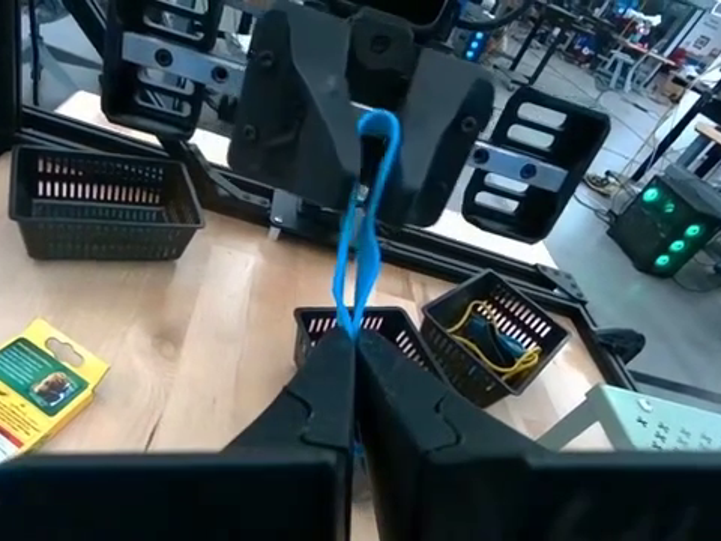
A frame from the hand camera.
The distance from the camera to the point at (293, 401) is 0.071m.
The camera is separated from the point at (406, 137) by 0.139m.
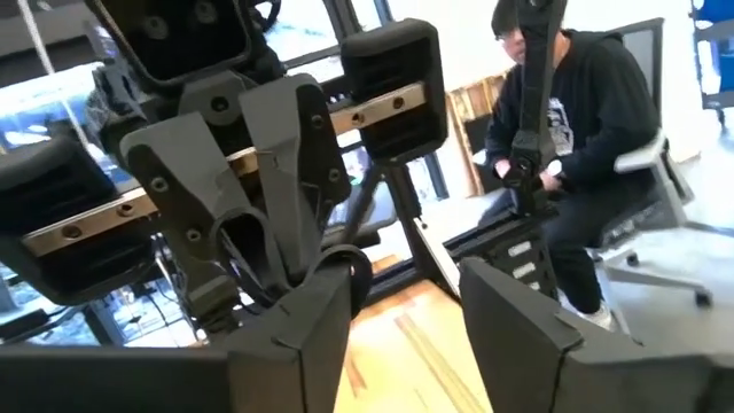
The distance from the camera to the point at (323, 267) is 0.097m.
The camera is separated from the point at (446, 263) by 0.589m.
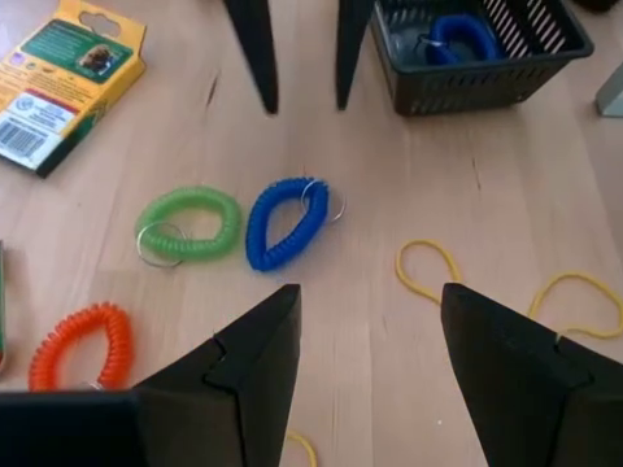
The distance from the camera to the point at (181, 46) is 0.290m.
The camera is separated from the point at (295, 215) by 0.235m.
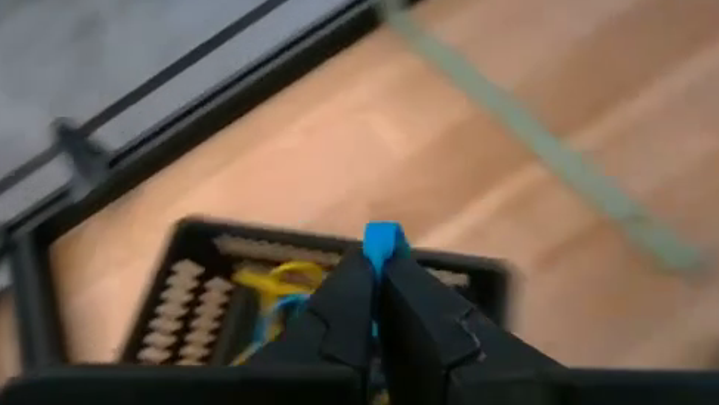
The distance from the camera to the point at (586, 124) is 0.259m.
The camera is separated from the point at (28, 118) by 1.684m.
